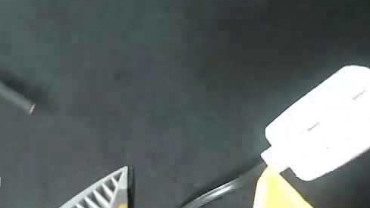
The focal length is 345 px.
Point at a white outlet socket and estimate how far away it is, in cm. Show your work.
Position in the image: (335, 132)
Endpoints: (304, 95), (352, 160)
Size in the image = √((352 - 304)² + (160 - 95)²) = 81 px
True size ≈ 3.8 cm
Distance from the camera = focal length · true size / size in the image = 345 · 3.8 / 81 = 16.2 cm
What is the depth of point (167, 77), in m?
0.182
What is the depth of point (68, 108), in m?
0.198
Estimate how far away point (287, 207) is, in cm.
10.2
